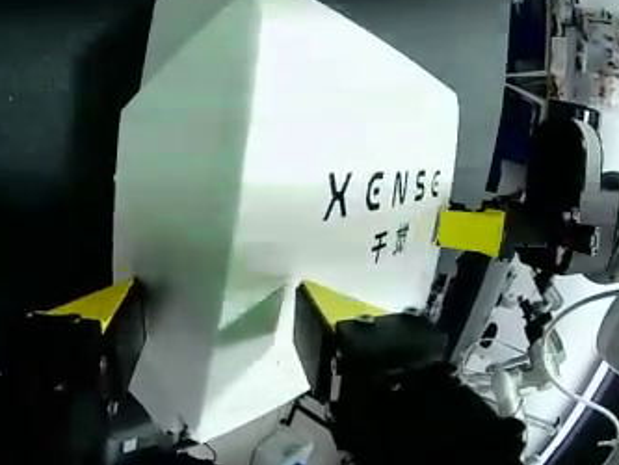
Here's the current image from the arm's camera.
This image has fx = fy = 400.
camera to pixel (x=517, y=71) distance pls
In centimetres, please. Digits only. 369.6
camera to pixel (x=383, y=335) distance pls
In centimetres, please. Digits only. 8.5
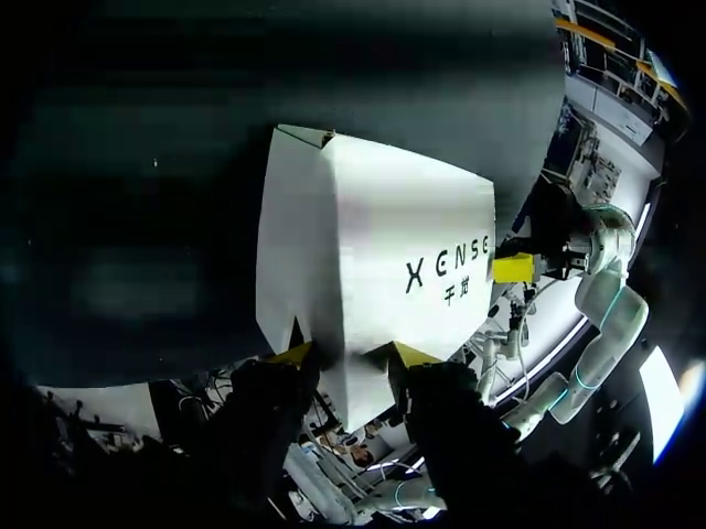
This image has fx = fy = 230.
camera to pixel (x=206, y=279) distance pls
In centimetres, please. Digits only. 12.3
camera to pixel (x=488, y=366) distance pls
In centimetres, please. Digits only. 116.7
